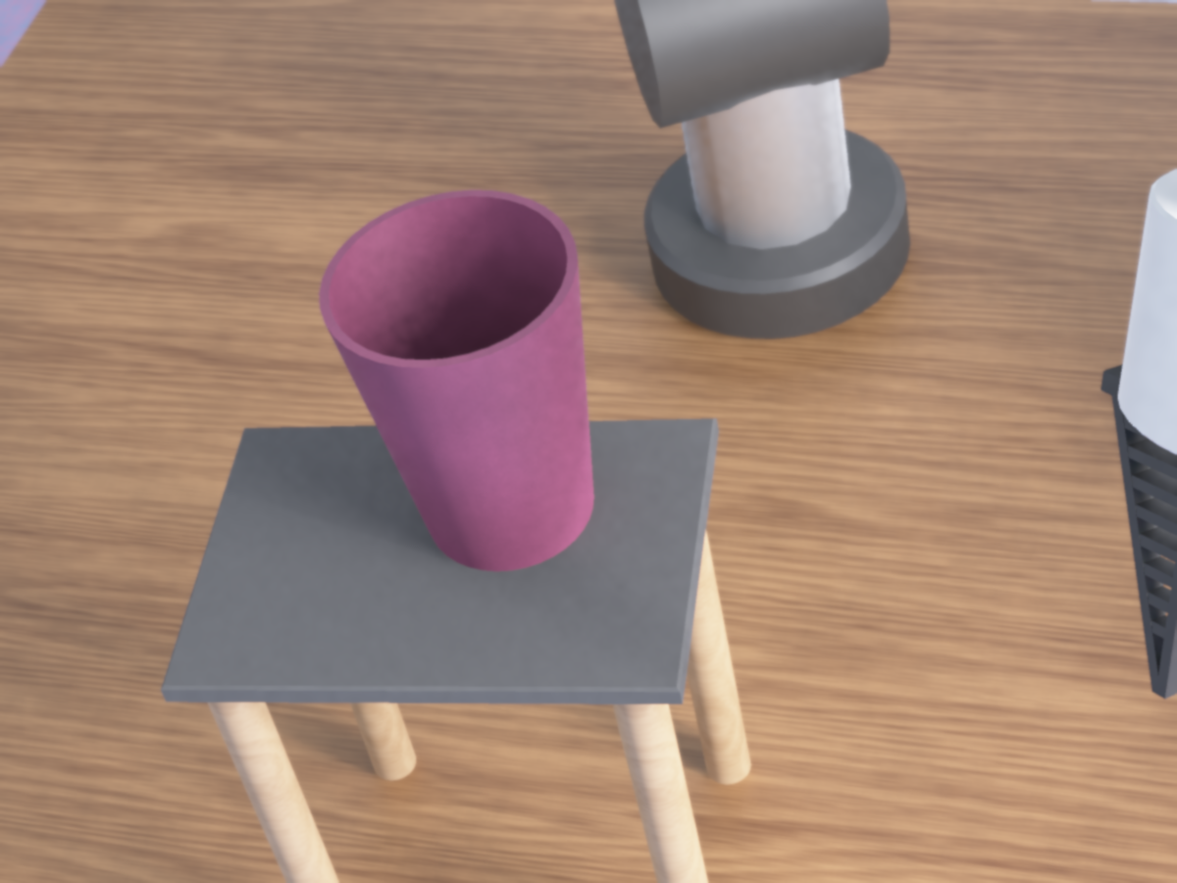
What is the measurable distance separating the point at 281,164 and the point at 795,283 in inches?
12.07

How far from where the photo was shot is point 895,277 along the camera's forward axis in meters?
1.075

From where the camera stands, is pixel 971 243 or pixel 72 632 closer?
pixel 72 632

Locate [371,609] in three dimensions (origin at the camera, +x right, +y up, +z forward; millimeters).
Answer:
(-68, -52, 759)

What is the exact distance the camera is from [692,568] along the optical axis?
2.458 feet

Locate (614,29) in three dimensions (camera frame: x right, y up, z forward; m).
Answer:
(0.013, 0.212, 1.251)

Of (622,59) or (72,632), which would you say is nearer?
(72,632)

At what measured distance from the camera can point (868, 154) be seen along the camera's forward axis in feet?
3.588

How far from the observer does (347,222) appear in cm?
117.7

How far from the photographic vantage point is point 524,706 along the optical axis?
0.948 metres

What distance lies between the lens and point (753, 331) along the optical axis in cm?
106.4

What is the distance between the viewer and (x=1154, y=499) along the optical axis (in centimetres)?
60.7

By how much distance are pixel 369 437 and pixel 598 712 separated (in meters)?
0.183

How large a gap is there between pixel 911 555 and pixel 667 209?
0.699ft

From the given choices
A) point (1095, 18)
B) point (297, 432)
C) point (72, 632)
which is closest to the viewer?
point (297, 432)

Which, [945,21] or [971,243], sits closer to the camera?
[971,243]

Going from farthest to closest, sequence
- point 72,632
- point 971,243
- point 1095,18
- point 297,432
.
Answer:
point 1095,18 → point 971,243 → point 72,632 → point 297,432

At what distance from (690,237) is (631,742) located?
14.85 inches

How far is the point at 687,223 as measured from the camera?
1081 millimetres

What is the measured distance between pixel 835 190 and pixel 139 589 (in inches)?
13.53

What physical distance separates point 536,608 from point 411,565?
1.84 inches

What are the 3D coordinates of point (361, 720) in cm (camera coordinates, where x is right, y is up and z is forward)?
(-8.5, -10.4, 90.9)

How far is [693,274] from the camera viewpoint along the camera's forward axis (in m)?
1.059
